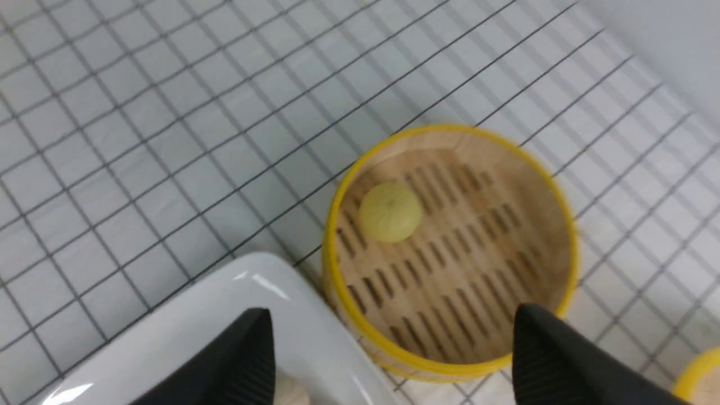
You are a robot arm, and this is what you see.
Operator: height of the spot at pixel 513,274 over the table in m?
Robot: 0.026 metres
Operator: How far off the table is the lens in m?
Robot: 0.474 metres
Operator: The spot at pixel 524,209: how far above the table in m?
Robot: 0.038 metres
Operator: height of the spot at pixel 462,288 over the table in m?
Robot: 0.024 metres
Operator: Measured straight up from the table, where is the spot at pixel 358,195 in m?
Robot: 0.042 metres
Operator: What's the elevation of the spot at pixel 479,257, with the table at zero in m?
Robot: 0.024 metres
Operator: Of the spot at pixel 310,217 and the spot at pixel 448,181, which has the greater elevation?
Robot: the spot at pixel 448,181
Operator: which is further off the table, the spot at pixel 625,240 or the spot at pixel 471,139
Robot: the spot at pixel 471,139
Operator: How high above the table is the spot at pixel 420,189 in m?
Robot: 0.026 metres
